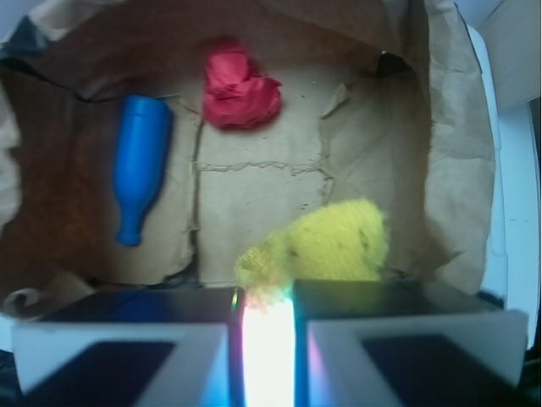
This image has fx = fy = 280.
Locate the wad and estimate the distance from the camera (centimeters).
237,84, 17.5 centimeters
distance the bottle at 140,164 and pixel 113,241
Approximately 6.6 centimeters.
